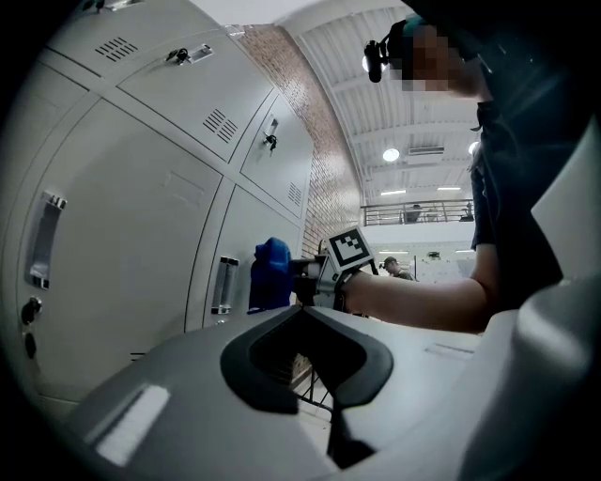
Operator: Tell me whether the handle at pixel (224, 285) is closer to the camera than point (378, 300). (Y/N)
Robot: N
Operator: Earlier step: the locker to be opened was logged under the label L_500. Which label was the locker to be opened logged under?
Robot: L_500
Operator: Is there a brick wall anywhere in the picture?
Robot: Yes, there is.
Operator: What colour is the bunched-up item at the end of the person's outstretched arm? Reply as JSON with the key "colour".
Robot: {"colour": "blue"}
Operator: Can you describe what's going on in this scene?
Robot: Seen through a wide fisheye lens, a person in a dark top, with a device strapped to their head, stands beside a bank of metal lockers. Their outstretched arm has a boxy black-and-white marker near the wrist, with something blue just beyond it. Behind them is a large indoor space with a high ceiling, lights and a railed upper level.
